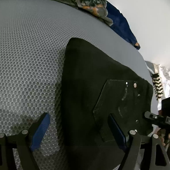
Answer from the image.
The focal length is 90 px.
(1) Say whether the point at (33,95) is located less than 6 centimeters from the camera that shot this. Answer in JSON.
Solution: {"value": false}
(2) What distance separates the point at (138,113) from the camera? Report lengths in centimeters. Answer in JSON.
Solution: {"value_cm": 18.7}
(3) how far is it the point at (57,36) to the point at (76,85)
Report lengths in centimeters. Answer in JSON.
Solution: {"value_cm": 13.4}
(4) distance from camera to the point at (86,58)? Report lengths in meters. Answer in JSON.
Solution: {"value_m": 0.157}
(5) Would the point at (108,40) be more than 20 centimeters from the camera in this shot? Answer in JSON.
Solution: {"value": true}
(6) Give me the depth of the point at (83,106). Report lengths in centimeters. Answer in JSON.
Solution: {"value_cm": 13.1}
